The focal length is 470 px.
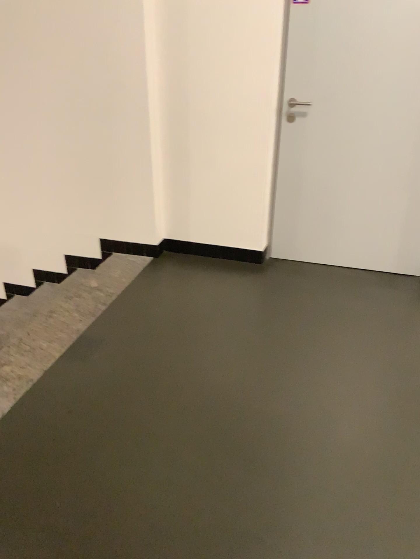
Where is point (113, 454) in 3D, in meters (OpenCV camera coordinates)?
(-0.35, 0.66, 1.71)

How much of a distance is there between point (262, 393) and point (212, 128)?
1638 millimetres

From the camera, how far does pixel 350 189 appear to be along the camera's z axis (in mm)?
2875

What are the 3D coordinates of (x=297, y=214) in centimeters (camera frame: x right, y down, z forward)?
(58, -39, 305)

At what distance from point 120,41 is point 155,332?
165 cm

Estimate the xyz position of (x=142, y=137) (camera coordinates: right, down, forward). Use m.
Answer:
(-0.41, -0.84, 2.88)

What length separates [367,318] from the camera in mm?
2549

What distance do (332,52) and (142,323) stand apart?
5.94 ft

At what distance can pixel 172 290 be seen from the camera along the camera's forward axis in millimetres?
2811

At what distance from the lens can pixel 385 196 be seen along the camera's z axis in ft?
9.28

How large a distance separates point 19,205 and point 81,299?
3.61 feet

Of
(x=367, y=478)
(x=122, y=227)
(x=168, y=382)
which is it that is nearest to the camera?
(x=367, y=478)

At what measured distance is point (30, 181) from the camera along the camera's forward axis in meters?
3.24

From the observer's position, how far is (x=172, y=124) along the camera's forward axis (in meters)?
2.91

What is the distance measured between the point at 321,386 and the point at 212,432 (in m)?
0.55

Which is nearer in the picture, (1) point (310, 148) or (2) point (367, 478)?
(2) point (367, 478)

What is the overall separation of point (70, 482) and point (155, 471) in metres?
0.29

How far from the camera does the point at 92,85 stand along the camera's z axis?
281 cm

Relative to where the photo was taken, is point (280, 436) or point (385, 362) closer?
point (280, 436)

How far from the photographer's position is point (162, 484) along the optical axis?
1599mm

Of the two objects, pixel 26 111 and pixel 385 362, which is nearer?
pixel 385 362

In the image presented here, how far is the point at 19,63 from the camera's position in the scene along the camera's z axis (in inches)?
114

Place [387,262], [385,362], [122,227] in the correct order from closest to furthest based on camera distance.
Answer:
[385,362] < [387,262] < [122,227]
